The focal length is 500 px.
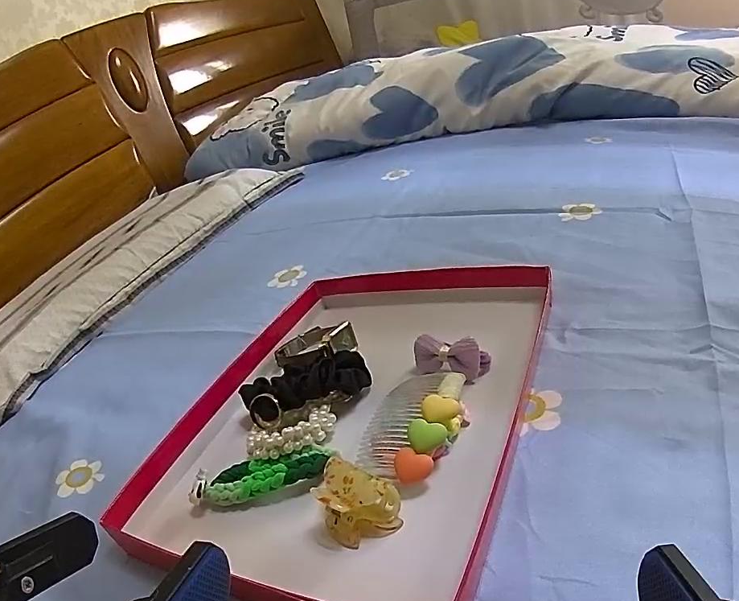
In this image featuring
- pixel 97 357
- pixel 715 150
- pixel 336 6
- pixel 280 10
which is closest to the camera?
pixel 97 357

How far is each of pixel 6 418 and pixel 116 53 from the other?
98.1 cm

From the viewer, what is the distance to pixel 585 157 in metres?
0.646

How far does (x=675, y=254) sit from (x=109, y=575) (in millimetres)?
483

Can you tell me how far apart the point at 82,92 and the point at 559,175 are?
3.489 feet

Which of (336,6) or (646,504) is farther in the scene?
(336,6)

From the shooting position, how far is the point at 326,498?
212 mm

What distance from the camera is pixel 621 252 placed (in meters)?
0.394

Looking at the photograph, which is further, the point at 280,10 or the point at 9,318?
the point at 280,10

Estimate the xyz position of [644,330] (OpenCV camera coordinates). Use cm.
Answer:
(18.5, 1.4, 30.0)

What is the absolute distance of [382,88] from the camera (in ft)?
3.146

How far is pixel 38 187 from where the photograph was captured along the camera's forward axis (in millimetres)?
899

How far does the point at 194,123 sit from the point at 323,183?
0.615 meters

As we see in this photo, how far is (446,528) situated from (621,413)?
0.388ft

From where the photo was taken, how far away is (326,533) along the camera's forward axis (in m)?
0.227

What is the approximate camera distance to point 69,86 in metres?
0.949

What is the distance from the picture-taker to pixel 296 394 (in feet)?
0.996

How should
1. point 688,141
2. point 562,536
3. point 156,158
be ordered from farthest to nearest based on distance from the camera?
point 156,158, point 688,141, point 562,536

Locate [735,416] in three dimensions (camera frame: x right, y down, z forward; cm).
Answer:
(19.9, 5.4, 21.2)

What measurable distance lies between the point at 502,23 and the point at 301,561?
170.5 cm

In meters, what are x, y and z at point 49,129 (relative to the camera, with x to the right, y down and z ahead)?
(-0.726, -0.427, 0.913)

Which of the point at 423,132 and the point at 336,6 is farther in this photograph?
the point at 336,6

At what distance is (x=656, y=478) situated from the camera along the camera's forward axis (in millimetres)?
197
